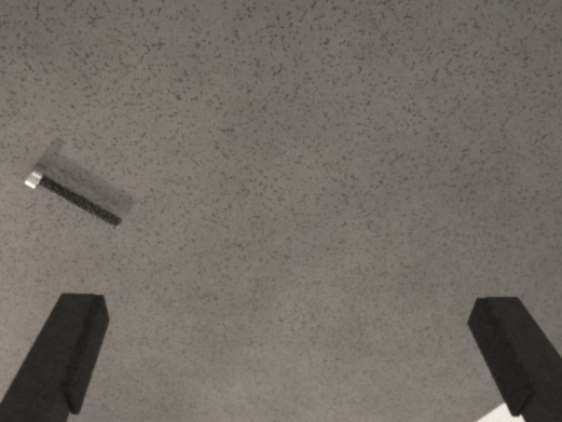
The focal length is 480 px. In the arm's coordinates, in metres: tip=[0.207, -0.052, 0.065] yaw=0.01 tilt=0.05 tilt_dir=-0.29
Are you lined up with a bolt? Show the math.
Bolt: pixel (70, 195)
Where the gripper would land: (264, 130)
Gap right in the image ≈ -0.084 m
Gap up in the image ≈ -0.026 m
Image right, in the arm's axes = (cos(yaw), sin(yaw)) = (cos(0.01), sin(0.01)) = (1.000, 0.010)
Image up, in the arm's axes = (-sin(yaw), cos(yaw)) = (-0.010, 1.000)
Move = gap right * image right + gap up * image up = -0.084 * (1.000, 0.010) + (-0.026) * (-0.010, 1.000) = (-0.084, -0.027) m
Target = tip + move = (0.207, -0.052) + (-0.084, -0.027) = (0.123, -0.079) m
Distance to move = sqrt((-0.084)^2 + (-0.027)^2) = 0.088 m
Lined up (within 0.02 m)? 0.088 >= 0.02, so no
